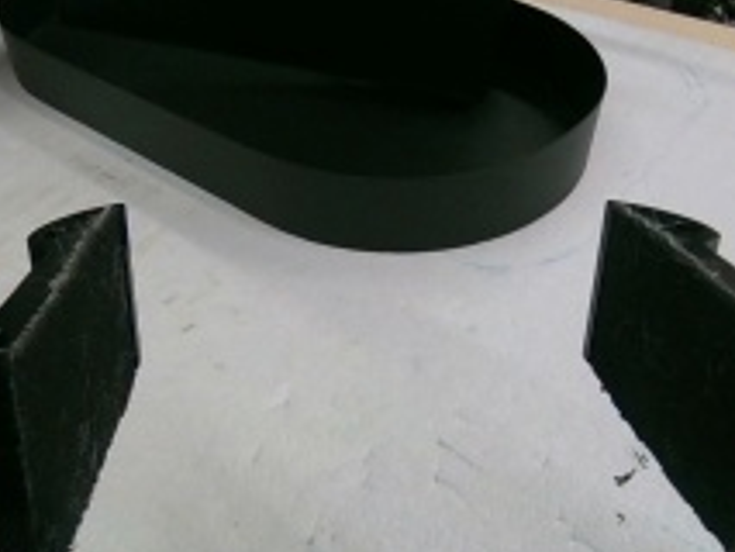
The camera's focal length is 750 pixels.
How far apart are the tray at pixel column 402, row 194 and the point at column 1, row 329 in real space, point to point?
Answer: ~17.2 cm
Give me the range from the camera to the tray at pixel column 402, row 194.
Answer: ~23.6 cm
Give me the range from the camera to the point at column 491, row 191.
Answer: ~24.3 cm
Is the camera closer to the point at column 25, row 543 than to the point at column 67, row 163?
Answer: yes
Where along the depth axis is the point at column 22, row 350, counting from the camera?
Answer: ~7.1 cm
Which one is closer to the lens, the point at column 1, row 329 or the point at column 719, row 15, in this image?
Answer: the point at column 1, row 329
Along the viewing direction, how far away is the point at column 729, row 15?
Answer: ~179.9 cm
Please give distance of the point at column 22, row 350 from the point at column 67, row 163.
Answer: ~24.5 cm
